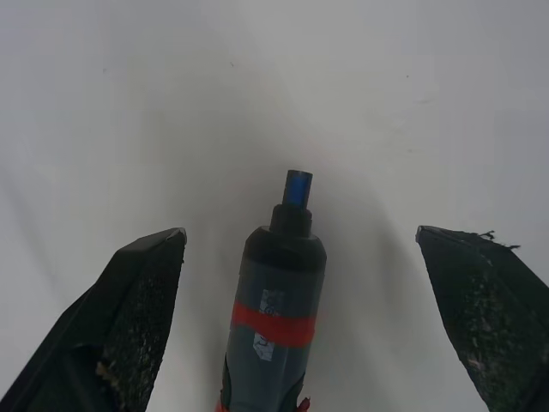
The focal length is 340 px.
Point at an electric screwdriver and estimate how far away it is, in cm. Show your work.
Pixel: (274, 326)
Edges: (237, 288), (319, 298)
Span in the image = √((319 - 237)² + (298 - 288)²) = 83 px
Physical span ≈ 3.1 cm
Depth = focal length · physical span / span in the image = 340 · 3.1 / 83 = 12.7 cm
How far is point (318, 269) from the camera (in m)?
0.122
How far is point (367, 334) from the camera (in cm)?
13.4
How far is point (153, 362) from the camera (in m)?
0.076
